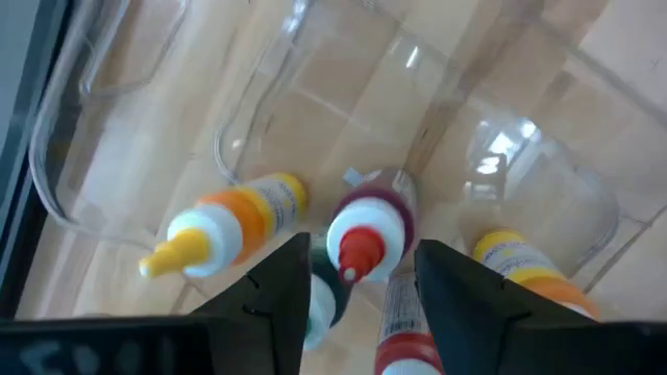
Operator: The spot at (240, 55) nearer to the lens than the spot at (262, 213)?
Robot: No.
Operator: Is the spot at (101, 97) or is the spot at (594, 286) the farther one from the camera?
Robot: The spot at (101, 97).
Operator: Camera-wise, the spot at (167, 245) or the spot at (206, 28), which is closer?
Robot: The spot at (167, 245).
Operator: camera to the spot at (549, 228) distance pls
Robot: 20.1 cm.
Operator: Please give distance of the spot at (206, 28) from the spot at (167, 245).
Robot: 16.8 cm.
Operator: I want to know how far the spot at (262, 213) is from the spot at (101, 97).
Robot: 19.0 cm.
